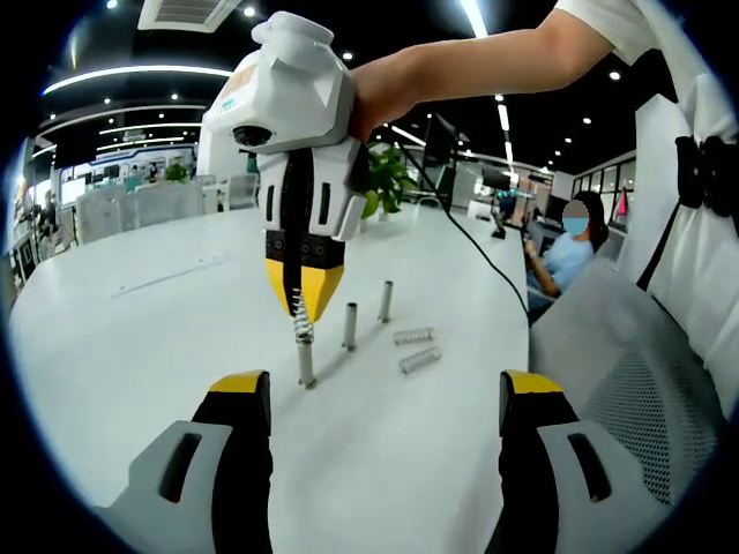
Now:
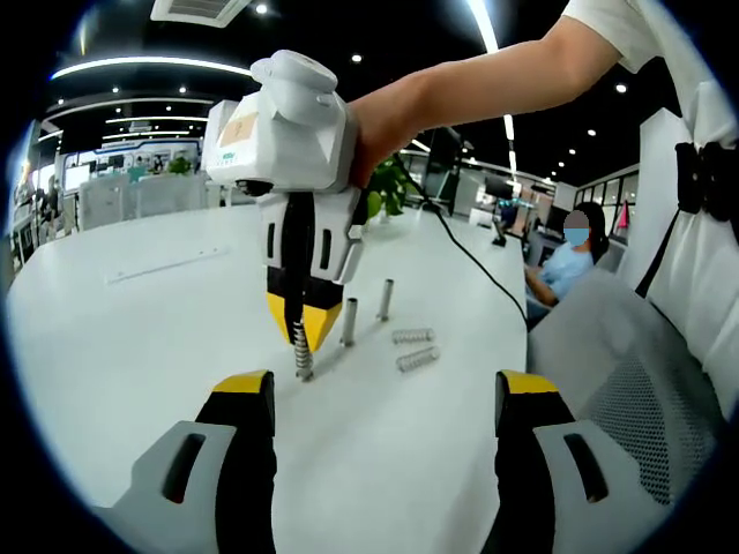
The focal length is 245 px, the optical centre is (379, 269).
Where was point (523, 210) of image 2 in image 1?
[521, 201]
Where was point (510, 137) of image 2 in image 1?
[506, 128]
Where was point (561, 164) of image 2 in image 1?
[558, 153]
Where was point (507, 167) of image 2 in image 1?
[503, 158]
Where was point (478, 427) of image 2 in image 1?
[481, 427]
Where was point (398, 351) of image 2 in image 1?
[401, 353]
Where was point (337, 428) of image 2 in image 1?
[342, 434]
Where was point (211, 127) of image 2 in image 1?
[206, 132]
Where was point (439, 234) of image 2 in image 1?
[438, 229]
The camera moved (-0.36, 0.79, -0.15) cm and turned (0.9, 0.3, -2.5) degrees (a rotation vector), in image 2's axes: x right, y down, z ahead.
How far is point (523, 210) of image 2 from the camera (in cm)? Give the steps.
Same point in image 1: (521, 201)
Lens distortion: too large to triangulate
Estimated depth ≈ 420.8 cm
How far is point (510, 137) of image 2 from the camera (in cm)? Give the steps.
Same point in image 1: (506, 128)
Lens distortion: too large to triangulate
Estimated depth ≈ 415.8 cm
